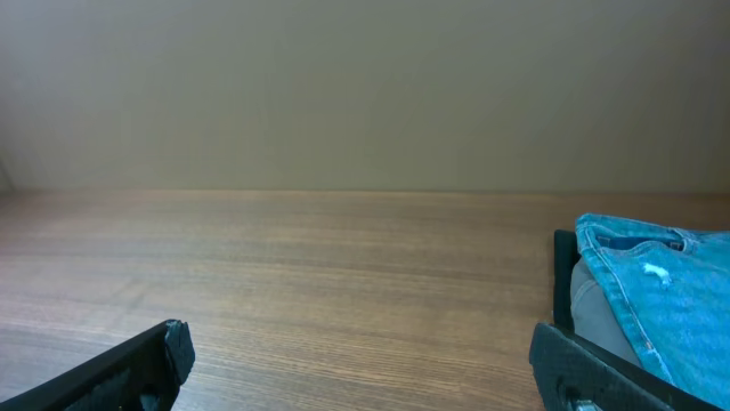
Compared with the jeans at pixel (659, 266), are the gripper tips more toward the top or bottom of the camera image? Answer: The gripper tips are closer to the bottom edge than the jeans at pixel (659, 266).
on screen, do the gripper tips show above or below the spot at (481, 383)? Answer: In the picture, the gripper tips are above the spot at (481, 383).
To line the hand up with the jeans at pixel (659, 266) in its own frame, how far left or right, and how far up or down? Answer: Move the gripper 27.0 centimeters right and 11.9 centimeters down.
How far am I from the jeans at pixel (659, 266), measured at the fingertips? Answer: It's 36.2 centimeters.
